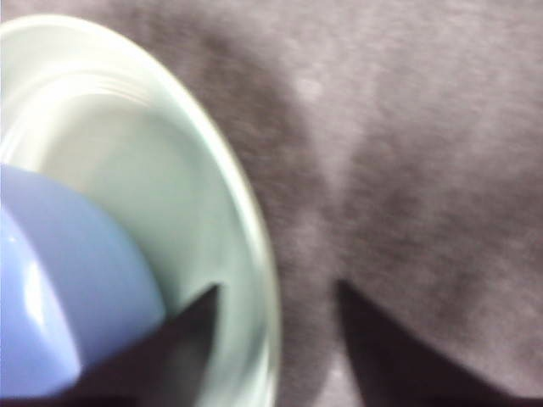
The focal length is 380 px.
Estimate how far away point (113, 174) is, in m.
0.16
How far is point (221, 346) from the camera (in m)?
0.14
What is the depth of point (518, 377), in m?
0.10
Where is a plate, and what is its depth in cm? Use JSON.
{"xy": [98, 119], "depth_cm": 15.4}
